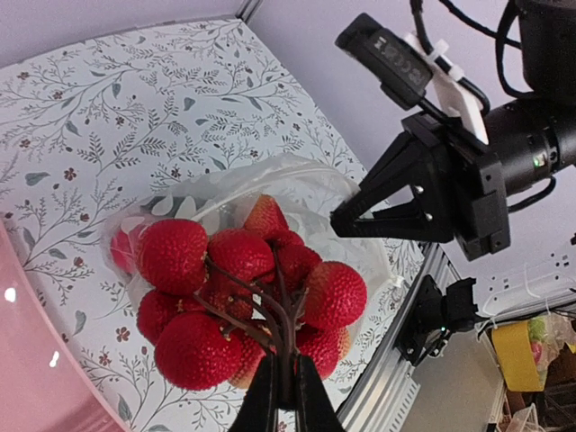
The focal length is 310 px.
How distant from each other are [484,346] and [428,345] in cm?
31.4

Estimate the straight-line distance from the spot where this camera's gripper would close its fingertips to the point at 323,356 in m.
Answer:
0.059

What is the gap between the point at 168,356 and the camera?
11.4 centimetres

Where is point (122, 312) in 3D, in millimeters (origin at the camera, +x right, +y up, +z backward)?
(-178, -110, -292)

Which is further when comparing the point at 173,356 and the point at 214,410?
the point at 214,410

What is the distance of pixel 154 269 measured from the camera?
4.99 inches

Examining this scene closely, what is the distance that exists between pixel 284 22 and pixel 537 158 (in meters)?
0.651

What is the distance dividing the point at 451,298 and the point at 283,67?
573 millimetres

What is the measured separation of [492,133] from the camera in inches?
5.77

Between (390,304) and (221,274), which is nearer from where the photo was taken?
(221,274)

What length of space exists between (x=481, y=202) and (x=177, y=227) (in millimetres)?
148

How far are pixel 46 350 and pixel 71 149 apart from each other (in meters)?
0.241

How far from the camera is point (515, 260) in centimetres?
58.4

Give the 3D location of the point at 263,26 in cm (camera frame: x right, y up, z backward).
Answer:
(-5.4, 45.3, -65.6)

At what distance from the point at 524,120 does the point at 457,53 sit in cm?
43.5

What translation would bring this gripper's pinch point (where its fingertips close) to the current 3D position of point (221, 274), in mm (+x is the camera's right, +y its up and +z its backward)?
(-29, 23, -41)

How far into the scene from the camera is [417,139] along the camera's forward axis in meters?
0.169

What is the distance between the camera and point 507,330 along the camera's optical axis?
63.2 centimetres

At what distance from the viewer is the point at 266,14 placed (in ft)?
2.081

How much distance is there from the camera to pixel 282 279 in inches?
5.64

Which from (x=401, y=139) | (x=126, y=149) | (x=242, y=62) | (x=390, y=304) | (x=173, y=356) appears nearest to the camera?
(x=173, y=356)

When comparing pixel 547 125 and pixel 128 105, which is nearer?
pixel 547 125

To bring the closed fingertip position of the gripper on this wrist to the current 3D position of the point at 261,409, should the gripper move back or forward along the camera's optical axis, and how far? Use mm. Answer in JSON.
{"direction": "back", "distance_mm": 31}

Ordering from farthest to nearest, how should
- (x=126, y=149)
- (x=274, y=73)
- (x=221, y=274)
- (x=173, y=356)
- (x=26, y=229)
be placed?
(x=274, y=73) > (x=126, y=149) > (x=26, y=229) > (x=221, y=274) > (x=173, y=356)

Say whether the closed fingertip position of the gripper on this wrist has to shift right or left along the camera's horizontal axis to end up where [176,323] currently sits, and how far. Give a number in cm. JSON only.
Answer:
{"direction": "left", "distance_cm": 4.8}

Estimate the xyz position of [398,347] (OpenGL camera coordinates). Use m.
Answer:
(0.200, -0.241, -0.482)

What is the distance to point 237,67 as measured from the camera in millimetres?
544
